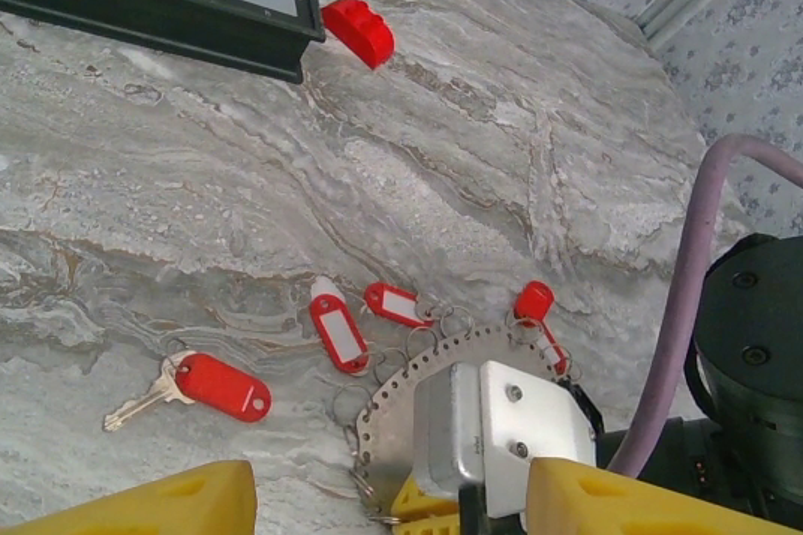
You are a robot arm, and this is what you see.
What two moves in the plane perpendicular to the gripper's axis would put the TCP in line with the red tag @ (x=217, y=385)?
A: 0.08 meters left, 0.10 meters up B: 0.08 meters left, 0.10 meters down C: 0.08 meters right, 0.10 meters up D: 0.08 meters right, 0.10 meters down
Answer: B
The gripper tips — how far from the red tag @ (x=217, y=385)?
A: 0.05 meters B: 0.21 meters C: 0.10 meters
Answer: B
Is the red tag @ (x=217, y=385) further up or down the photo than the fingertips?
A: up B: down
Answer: A
